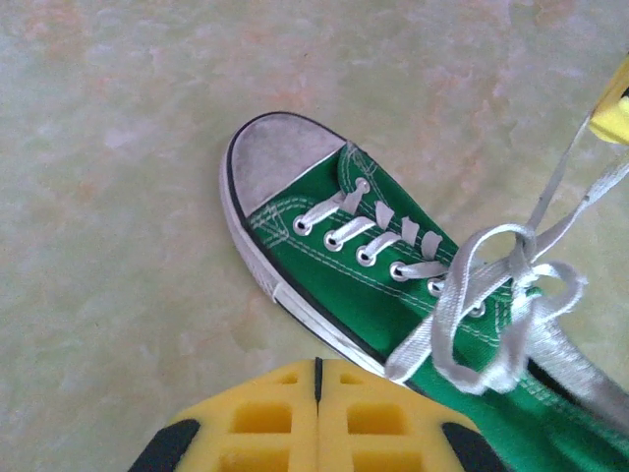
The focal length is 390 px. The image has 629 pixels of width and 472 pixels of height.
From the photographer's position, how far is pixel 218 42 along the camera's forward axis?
0.978 feet

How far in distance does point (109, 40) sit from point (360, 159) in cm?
22.5

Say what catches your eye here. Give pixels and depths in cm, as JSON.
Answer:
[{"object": "shoe", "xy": [393, 295], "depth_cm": 18.0}]

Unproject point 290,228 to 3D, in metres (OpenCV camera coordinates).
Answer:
(-0.012, -0.003, 0.190)

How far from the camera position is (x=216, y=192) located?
0.771 ft

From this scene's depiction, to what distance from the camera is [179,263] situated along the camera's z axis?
0.212 meters

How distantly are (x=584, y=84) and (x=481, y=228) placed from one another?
181mm

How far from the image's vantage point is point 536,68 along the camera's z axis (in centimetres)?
31.4

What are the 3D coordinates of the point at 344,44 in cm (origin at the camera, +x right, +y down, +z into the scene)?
(2.4, -15.3, 30.9)

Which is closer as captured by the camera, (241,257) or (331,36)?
(241,257)

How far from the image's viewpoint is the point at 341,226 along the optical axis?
0.191m

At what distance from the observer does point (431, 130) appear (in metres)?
0.273

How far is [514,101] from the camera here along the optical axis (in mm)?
293

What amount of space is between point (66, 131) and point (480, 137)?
11.01 inches

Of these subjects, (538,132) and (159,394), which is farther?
(538,132)

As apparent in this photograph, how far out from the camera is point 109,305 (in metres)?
0.198

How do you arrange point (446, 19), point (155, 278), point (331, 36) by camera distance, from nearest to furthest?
point (155, 278) → point (331, 36) → point (446, 19)

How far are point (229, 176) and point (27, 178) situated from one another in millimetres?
132
